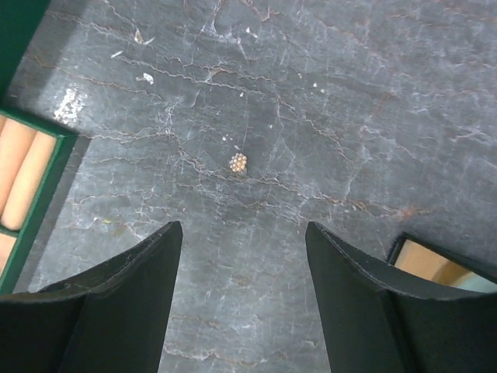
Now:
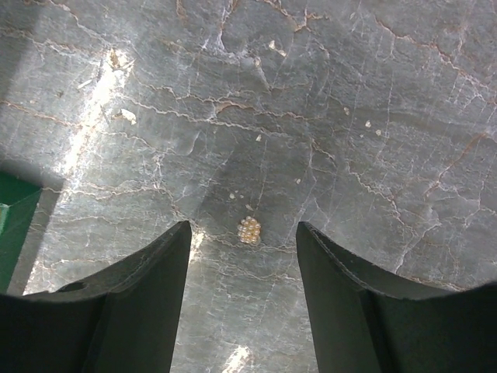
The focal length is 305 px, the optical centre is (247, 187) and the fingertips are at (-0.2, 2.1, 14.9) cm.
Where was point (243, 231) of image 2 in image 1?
[234, 162]
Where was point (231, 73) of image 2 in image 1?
[220, 48]
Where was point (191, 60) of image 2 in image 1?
[193, 39]
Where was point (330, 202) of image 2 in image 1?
[294, 142]
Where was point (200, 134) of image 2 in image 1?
[200, 92]
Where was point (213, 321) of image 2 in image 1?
[212, 246]
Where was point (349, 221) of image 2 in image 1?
[309, 157]
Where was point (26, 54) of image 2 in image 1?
[75, 32]
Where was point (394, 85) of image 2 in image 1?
[329, 58]
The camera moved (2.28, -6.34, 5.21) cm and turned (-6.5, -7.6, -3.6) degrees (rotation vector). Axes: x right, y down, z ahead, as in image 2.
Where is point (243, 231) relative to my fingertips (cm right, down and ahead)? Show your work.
Same point in image 1: (234, 162)
Lens distortion: small
Corrected for the turn = (234, 162) rotated by (6.5, 7.6, 3.6) degrees = (277, 127)
Shift in y = 127 - 231 = -104 px
Pixels from centre = 127 - 187 = -60 px
Depth = (focal length × move down - pixels from centre × move ahead) / shift = (305 × (-6.34) - (-60) × 5.21) / (-104) = (-1933.7 - (-312.6)) / (-104) = -1621.1 / (-104) = 15.6 cm
Right of the camera = (x - centre x) × depth / focal length = (243 - 247) × 15.6 / 305 = -0.2 cm
Down from the camera = (y - centre y) × depth / focal length = (231 - 187) × 15.6 / 305 = 2.3 cm
From the fingertips = (right, down, depth) - fingertips = (-0.2, 2.3, 15.6) - (-0.2, 2.1, 14.9) = (0.0, 0.2, 0.7) cm
Is that point where the fingertips would close? yes
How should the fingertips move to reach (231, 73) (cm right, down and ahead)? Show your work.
Same point in image 1: (220, 48)
Lens distortion: small
Corrected for the turn = (220, 48) rotated by (6.5, 7.6, 3.6) degrees = (271, 4)
Shift in y = 4 - 73 = -69 px
Pixels from centre = 4 - 187 = -183 px
Depth = (focal length × move down - pixels from centre × move ahead) / shift = (305 × (-6.34) - (-183) × 5.21) / (-69) = (-1933.7 - (-953.43)) / (-69) = -980.27 / (-69) = 14.2 cm
Right of the camera = (x - centre x) × depth / focal length = (231 - 247) × 14.2 / 305 = -0.7 cm
Down from the camera = (y - centre y) × depth / focal length = (73 - 187) × 14.2 / 305 = -5.3 cm
From the fingertips = (right, down, depth) - fingertips = (-0.7, -5.3, 14.2) - (-0.2, 2.1, 14.9) = (-0.5, -7.4, -0.7) cm
Is that point where the fingertips would close? no
